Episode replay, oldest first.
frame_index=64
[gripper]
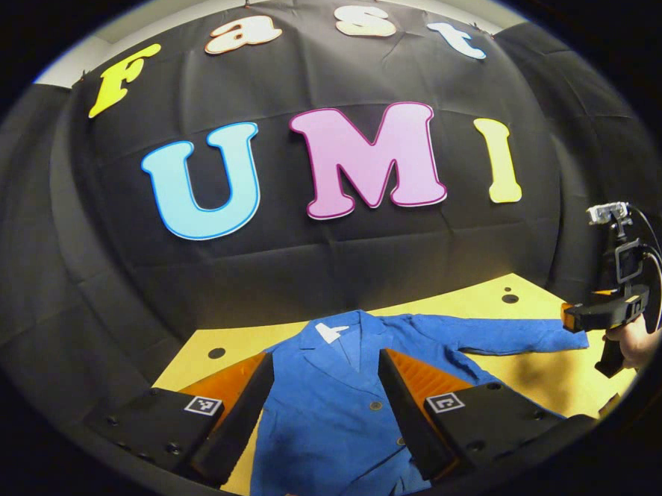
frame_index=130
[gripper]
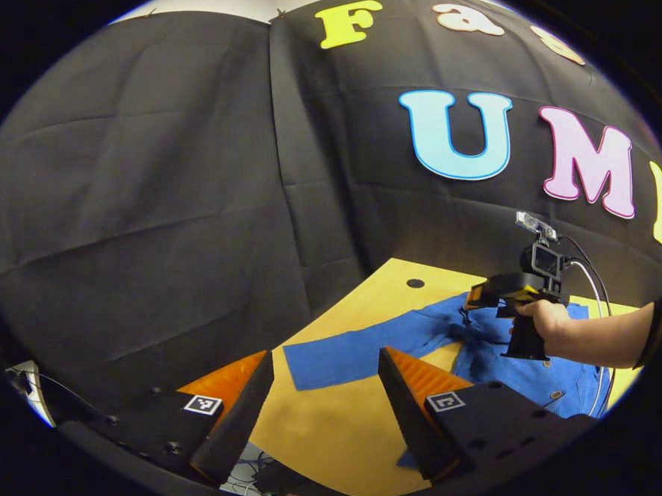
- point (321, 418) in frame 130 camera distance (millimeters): 274
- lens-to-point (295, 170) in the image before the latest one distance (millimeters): 542
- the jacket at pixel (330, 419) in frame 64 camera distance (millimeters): 283
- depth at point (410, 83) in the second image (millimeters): 523
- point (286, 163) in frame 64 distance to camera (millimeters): 535
